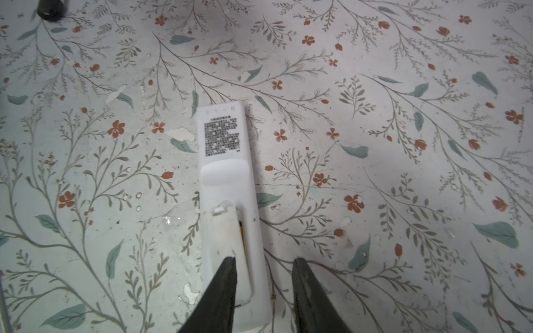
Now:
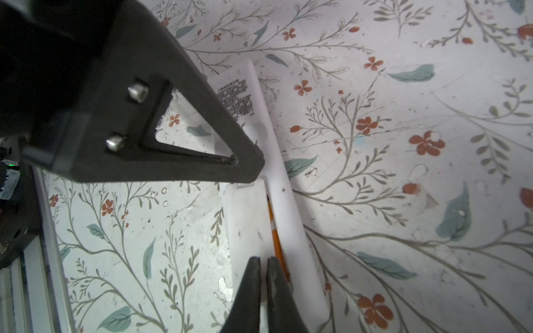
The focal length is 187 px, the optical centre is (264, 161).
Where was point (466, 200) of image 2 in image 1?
[368, 246]
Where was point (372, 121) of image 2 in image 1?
[324, 177]
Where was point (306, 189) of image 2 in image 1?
[270, 219]
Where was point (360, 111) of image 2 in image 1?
[317, 168]
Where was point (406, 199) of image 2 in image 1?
[335, 240]
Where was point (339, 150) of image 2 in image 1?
[298, 194]
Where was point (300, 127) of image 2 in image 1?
[273, 168]
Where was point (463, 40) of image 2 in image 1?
[387, 137]
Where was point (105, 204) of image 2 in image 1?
[63, 196]
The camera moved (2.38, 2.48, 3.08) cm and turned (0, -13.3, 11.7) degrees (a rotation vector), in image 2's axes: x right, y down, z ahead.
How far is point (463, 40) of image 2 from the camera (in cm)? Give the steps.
In image 1: (387, 137)
Lens distortion: small, but non-square pixels can throw off triangulation
Depth ≈ 12.9 cm
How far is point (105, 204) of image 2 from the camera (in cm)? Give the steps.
In image 1: (63, 196)
Lens distortion: small
Without the rotation = (63, 196) rotated by (0, 13.3, -11.7) degrees = (147, 219)
Parallax in x = 147 - 105 = 42 px
Pixels from centre = 147 - 264 = -117 px
Depth = (focal length · move right - pixels from centre · move ahead) / parallax = (187 · 2.38 - (-117) · 3.08) / 42 = (445.06 - (-360.36)) / 42 = 805.42 / 42 = 19.2 cm
